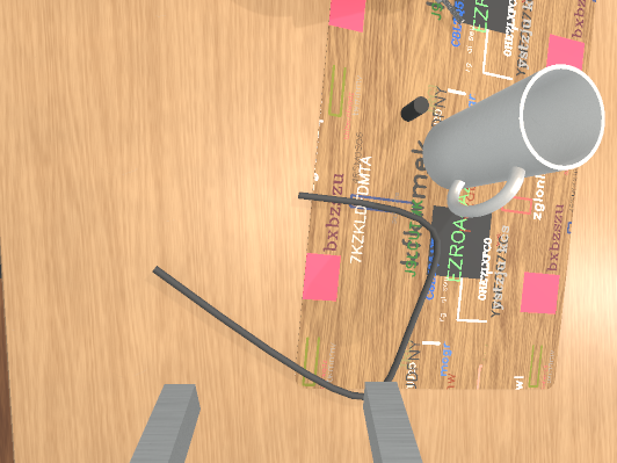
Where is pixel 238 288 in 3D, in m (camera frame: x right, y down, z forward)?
(-0.064, 0.051, 0.300)

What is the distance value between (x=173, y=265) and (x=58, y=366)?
122 millimetres

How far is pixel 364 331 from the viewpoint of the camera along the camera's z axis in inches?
12.95

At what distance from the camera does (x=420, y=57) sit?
0.343 metres

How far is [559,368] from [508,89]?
31.8 cm

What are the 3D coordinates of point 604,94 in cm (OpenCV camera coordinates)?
(32.9, -15.2, 39.9)

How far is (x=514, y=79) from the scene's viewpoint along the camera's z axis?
0.369m

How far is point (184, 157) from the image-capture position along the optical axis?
29.0 centimetres

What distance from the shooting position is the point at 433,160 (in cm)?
32.9

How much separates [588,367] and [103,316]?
51.3 cm

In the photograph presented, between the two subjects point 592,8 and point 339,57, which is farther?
point 592,8

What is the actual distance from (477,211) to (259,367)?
22.9 cm

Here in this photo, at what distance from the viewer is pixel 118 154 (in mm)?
277

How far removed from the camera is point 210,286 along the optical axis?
295mm

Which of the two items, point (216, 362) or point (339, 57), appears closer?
point (216, 362)

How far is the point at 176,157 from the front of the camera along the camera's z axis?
0.288m

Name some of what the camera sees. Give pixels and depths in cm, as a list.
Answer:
- cap [414, 109]: 31.6 cm
- mug [502, 140]: 25.1 cm

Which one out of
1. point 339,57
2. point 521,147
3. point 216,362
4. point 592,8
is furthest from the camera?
point 592,8
